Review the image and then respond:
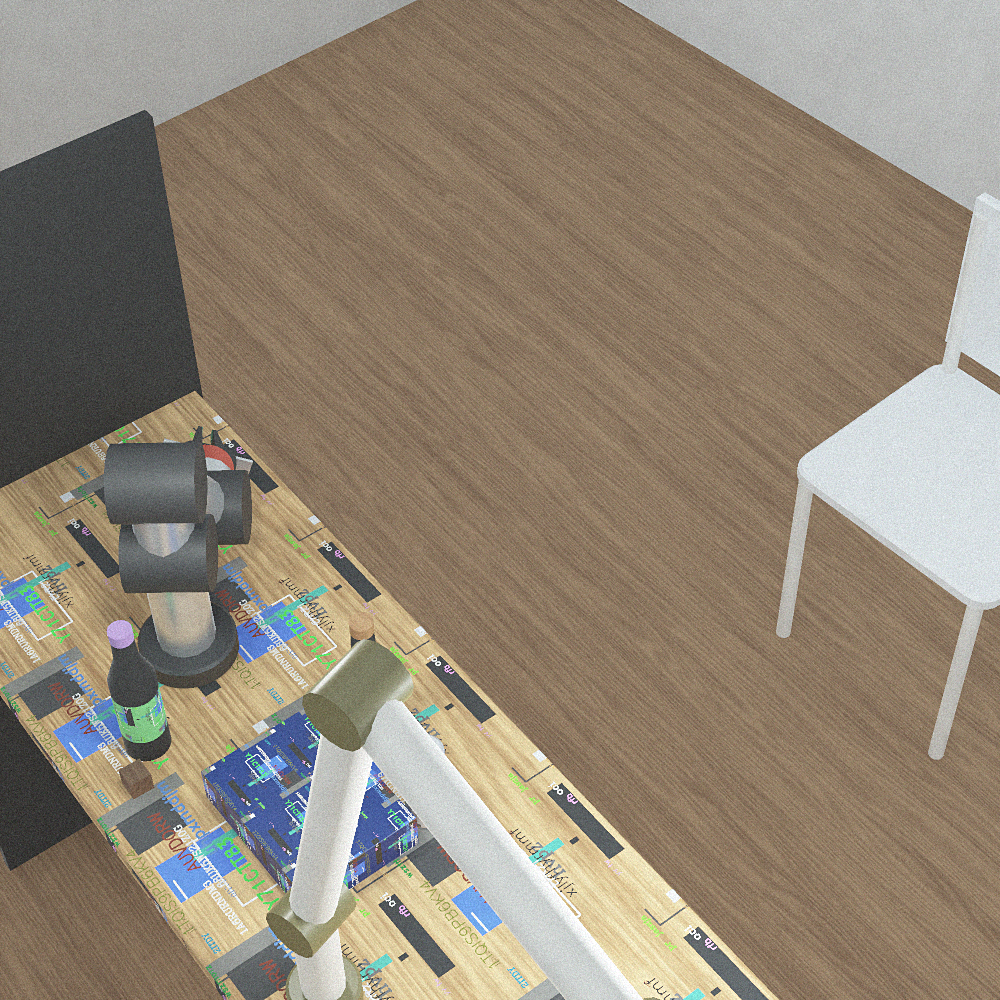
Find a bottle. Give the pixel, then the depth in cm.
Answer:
[136, 697], 231.2 cm

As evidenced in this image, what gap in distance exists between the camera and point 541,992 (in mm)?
2182

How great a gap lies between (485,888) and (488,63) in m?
3.65

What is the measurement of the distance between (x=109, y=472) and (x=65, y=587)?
40.6cm

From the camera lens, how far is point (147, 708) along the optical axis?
7.664 ft

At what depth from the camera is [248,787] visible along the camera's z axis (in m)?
2.31

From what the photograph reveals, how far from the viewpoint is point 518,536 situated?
3818 mm

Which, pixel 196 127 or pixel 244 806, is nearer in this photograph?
pixel 244 806

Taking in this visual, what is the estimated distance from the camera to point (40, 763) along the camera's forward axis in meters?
3.17

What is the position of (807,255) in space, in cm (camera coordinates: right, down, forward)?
(72.0, -57.3, 440.4)

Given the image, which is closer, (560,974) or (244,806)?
(560,974)

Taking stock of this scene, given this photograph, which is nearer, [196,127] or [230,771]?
[230,771]

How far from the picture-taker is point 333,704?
1.60 meters

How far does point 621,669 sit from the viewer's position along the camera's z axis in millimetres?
3585

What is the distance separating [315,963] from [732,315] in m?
2.50

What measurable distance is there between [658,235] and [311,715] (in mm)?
2985

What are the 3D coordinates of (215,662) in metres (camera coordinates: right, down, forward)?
(-0.374, 0.214, 2.474)

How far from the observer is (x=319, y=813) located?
1.79 m
